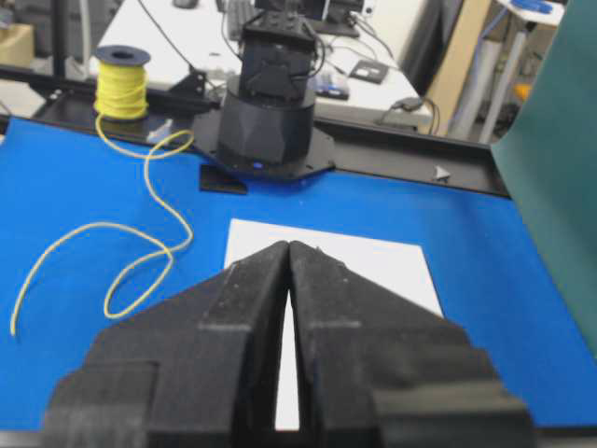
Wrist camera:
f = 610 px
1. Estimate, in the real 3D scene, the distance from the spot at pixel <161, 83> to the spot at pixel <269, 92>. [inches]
16.1 inches
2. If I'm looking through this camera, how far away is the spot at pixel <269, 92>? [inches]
28.3 inches
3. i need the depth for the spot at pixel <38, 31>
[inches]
121.8 inches
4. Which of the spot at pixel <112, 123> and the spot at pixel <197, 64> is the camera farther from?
the spot at pixel <197, 64>
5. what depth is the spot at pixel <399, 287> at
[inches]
25.1 inches
